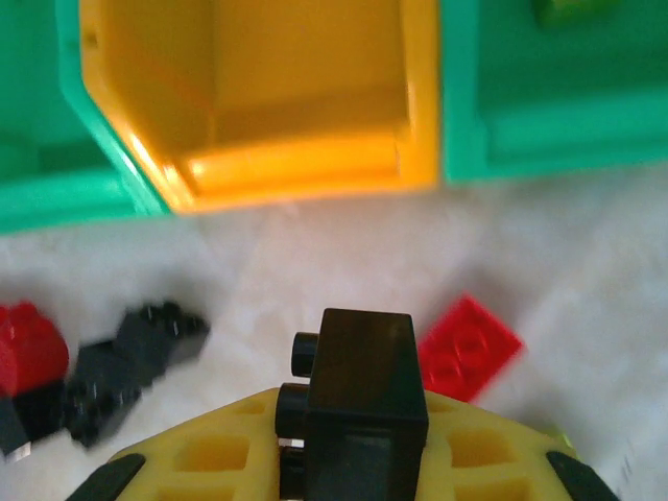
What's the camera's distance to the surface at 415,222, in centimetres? 19.9 cm
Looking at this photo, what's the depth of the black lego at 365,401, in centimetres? 6.6 cm
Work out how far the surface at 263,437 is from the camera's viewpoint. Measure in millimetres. 68 mm
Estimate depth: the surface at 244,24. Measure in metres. 0.212 m
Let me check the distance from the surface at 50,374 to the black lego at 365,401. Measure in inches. 9.4 in
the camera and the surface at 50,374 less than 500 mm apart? yes
